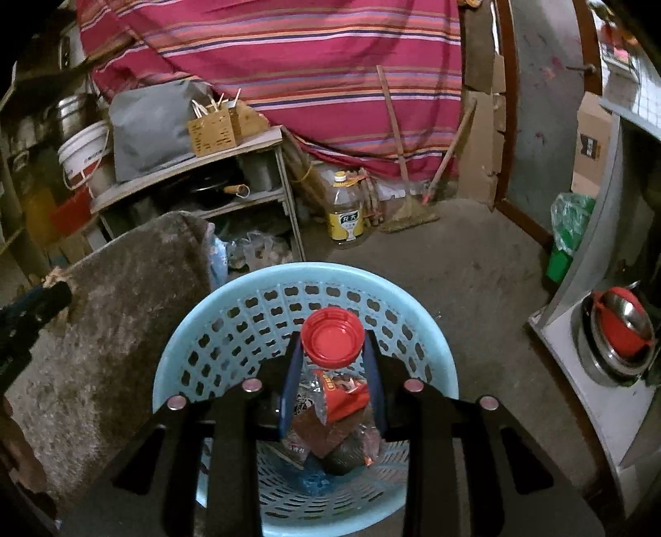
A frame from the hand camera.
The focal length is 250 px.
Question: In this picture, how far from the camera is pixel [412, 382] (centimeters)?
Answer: Approx. 7.6 centimeters.

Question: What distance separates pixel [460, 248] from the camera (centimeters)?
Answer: Approx. 107.9 centimeters.

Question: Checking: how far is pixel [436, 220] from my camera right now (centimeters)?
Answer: Approx. 125.9 centimeters.

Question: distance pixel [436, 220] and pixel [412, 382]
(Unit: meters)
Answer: Approx. 1.332 meters.

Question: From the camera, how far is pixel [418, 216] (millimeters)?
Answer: Approx. 1235 millimeters.

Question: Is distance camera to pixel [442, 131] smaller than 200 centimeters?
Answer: Yes.

